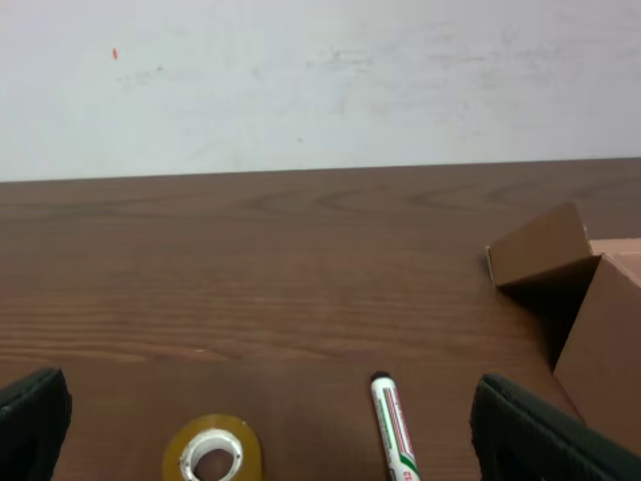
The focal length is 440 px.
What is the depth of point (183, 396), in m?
0.30
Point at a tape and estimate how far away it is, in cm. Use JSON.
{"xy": [217, 432], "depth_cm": 25.1}
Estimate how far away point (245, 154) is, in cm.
58.5
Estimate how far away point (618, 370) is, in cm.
23.2
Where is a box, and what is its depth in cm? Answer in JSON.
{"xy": [624, 365], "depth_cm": 22.9}
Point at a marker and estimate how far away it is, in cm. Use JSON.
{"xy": [383, 388], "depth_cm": 27.3}
